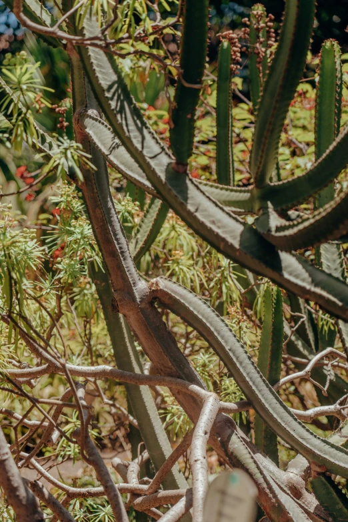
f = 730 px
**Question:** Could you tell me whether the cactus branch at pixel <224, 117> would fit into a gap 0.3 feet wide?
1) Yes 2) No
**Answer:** 1

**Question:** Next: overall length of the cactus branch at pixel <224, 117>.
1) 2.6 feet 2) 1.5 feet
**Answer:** 2

